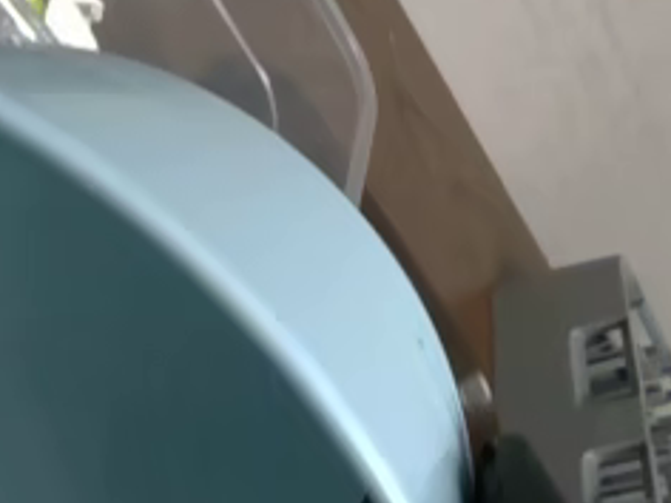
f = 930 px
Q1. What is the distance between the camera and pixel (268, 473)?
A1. Roughly 130 millimeters

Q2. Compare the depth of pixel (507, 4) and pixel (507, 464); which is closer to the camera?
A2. Pixel (507, 464)

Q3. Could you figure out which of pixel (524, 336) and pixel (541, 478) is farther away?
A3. Pixel (524, 336)

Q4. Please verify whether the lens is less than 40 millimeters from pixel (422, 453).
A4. Nope

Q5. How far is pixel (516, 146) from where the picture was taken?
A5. Roughly 778 millimeters

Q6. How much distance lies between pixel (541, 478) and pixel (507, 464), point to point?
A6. Roughly 4 millimeters

